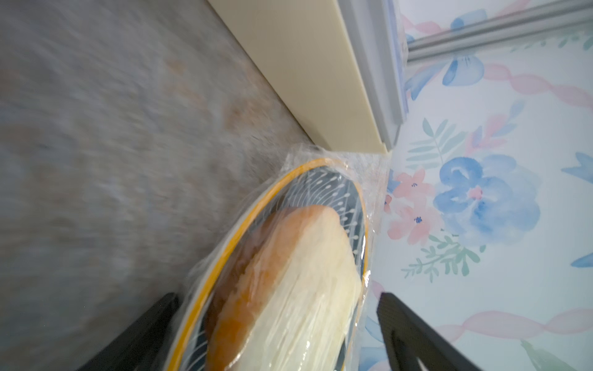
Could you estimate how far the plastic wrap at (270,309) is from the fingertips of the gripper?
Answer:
~0.3 inches.
